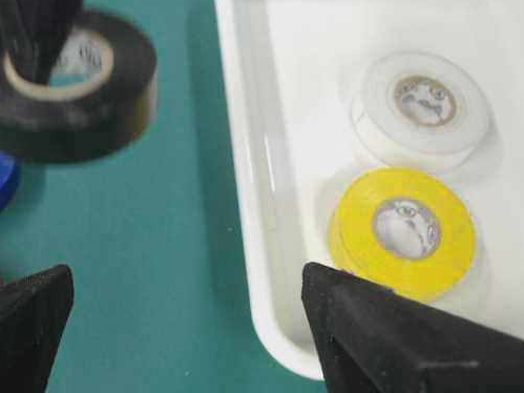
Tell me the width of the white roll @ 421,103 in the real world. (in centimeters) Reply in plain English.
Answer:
The real width of the white roll @ 421,103 is roughly 7.5 cm.
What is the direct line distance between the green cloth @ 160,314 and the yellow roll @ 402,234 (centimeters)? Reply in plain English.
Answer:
From the green cloth @ 160,314 to the yellow roll @ 402,234 it is 13.6 cm.
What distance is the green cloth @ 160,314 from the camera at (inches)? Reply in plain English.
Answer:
The green cloth @ 160,314 sits 13.3 in from the camera.
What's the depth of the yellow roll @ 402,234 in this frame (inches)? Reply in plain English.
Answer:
Along the camera's viewing axis, the yellow roll @ 402,234 is 14.2 in out.
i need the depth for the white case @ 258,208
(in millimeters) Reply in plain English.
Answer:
Seen from the camera, the white case @ 258,208 lies at a depth of 328 mm.
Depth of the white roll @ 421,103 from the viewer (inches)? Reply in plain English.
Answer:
The white roll @ 421,103 lies at roughly 15.6 in from the camera.
